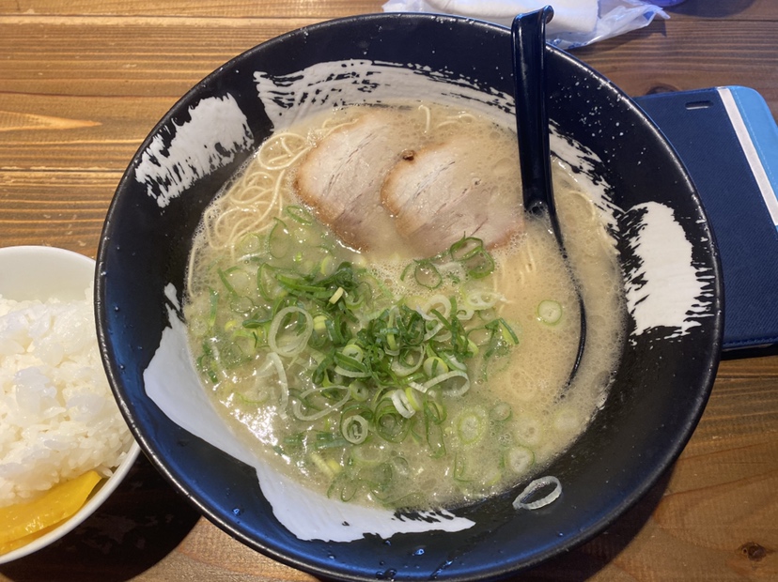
**Question:** I'd like to know the width of the milky white broth.
A: 32.8cm B: 16.3cm
**Answer:** B

**Question:** the chopped green onion at pixel x=324, y=407, width
**Answer:** 1.0cm.

**Question:** If I'm looking through this camera, how far away is the chopped green onion at pixel x=324, y=407?
A: 10.6cm B: 16.2cm C: 24.7cm
**Answer:** C

